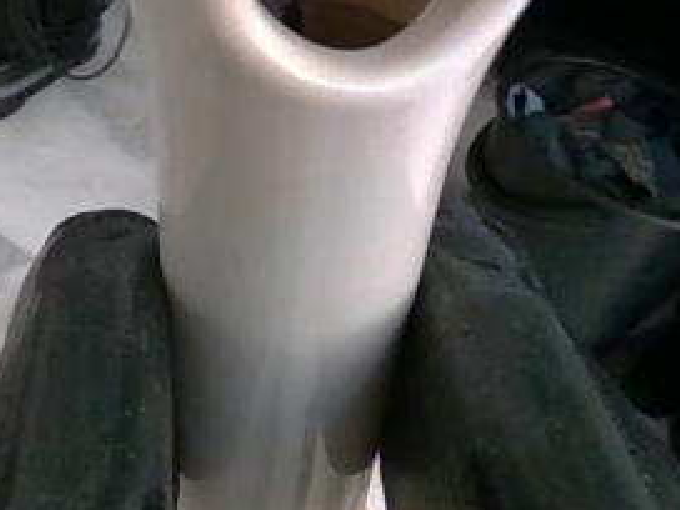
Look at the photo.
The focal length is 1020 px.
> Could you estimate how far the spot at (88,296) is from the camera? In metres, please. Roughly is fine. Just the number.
0.08
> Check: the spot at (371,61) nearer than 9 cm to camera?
yes
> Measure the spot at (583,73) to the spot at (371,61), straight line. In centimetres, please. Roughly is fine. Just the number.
117
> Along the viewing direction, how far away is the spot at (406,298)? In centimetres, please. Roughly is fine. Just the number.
8
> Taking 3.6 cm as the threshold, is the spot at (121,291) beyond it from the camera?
yes
